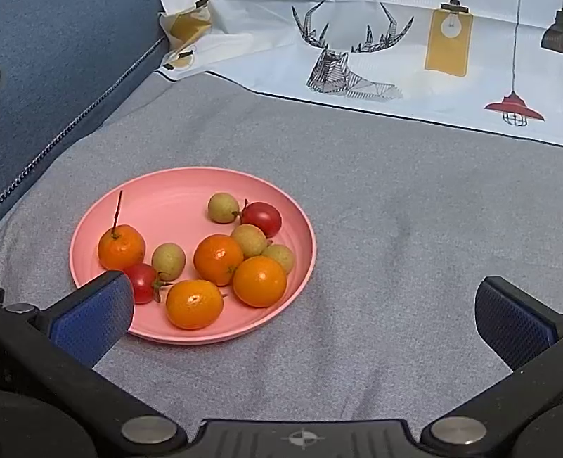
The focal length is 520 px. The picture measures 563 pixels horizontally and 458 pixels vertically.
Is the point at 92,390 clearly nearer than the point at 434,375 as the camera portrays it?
Yes

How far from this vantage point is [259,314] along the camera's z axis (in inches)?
15.36

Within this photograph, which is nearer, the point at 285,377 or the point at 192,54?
the point at 285,377

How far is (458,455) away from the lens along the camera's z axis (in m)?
0.057

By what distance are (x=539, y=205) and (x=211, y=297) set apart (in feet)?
1.120

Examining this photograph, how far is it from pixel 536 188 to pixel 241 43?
46.6cm

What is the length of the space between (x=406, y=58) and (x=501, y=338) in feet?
2.147

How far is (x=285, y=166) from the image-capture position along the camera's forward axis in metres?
0.546

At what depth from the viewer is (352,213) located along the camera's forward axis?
490 mm

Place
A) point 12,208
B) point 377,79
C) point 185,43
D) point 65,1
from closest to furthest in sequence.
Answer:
point 12,208
point 65,1
point 377,79
point 185,43

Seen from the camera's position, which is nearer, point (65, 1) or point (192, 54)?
point (65, 1)

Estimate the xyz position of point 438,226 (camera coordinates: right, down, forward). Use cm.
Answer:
(14.5, 0.0, 47.5)

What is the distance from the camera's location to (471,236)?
1.523 feet

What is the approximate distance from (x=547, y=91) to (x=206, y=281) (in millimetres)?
545

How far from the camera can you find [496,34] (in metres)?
0.681

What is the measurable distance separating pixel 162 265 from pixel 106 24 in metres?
0.336

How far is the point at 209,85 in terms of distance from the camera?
65.3 cm

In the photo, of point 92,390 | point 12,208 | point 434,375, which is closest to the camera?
point 92,390

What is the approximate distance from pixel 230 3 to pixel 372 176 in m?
0.395

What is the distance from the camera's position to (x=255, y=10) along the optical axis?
750 mm

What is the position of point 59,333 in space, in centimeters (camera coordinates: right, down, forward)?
(-4.4, 2.2, 9.7)

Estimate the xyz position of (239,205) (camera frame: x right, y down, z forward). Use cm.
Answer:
(-3.8, -2.1, 48.0)

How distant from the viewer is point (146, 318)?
0.386 meters
